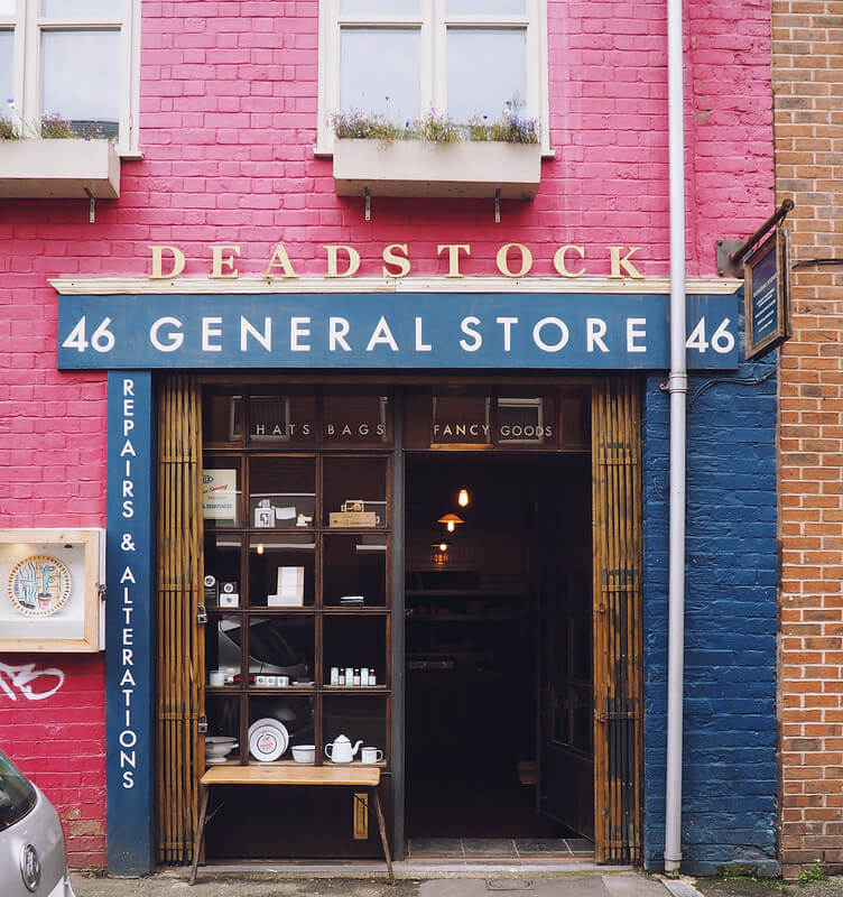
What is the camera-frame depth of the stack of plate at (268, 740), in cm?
647.3
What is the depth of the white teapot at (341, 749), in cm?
641.8
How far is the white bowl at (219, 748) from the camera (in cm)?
642.0
